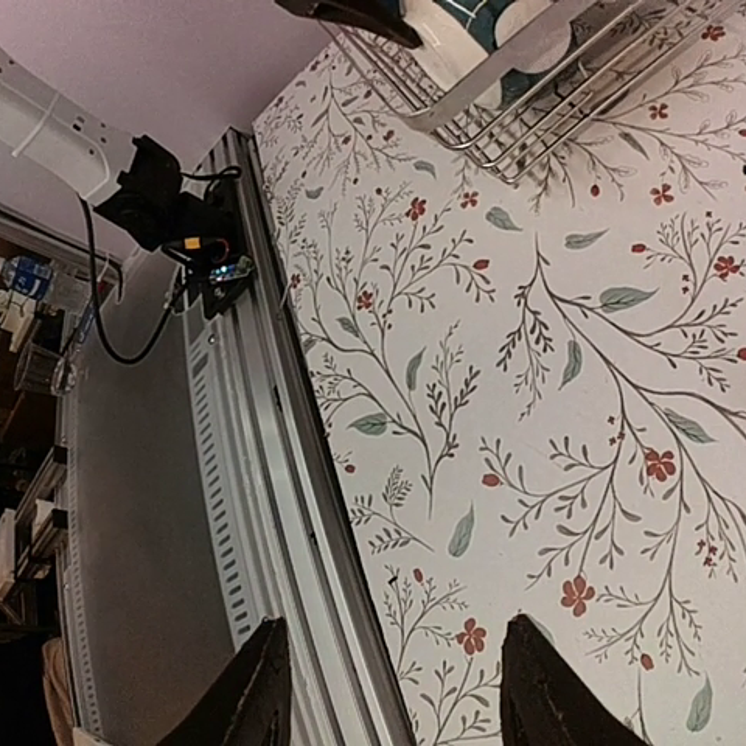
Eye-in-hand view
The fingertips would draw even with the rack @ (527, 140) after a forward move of 0.297 m.
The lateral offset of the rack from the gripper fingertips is 0.095 m to the right.
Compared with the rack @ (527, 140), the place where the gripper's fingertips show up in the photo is lower.
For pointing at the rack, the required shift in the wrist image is up.
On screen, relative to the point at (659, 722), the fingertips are higher.
